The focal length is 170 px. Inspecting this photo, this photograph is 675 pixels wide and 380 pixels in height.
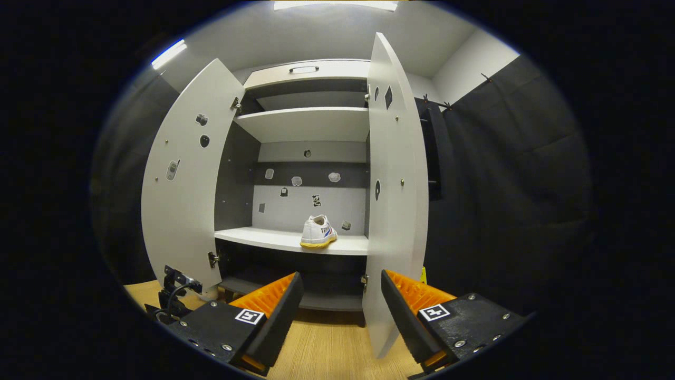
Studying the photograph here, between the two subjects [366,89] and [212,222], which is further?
[366,89]

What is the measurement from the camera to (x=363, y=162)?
2.317 feet

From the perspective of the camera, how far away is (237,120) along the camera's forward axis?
0.488 meters

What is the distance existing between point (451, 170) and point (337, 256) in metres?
0.852

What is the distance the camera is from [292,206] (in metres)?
0.698

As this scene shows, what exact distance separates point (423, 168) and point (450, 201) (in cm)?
87.2

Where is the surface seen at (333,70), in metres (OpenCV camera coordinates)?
(-0.018, -0.524, 0.473)

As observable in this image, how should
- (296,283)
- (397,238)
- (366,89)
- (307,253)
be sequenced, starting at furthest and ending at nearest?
(307,253)
(366,89)
(397,238)
(296,283)

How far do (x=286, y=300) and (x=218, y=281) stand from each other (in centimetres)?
55.6

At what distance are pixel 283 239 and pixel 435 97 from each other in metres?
2.243

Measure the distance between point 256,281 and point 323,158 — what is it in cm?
62.3

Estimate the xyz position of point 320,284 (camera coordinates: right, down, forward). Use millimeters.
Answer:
(-64, 367, 523)

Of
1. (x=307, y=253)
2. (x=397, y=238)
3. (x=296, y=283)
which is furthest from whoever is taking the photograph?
(x=307, y=253)

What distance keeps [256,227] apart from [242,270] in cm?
23.3

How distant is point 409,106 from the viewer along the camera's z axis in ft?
0.541

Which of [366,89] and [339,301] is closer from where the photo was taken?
[339,301]

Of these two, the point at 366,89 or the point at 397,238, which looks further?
the point at 366,89

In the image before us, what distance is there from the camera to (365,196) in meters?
0.689

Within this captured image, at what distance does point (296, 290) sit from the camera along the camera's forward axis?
12.1cm

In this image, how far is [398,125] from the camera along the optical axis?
7.78 inches

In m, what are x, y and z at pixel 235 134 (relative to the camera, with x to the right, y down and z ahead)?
(-0.389, -0.257, 0.515)

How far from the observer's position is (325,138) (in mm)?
698

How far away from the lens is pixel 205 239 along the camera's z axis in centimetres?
39.1
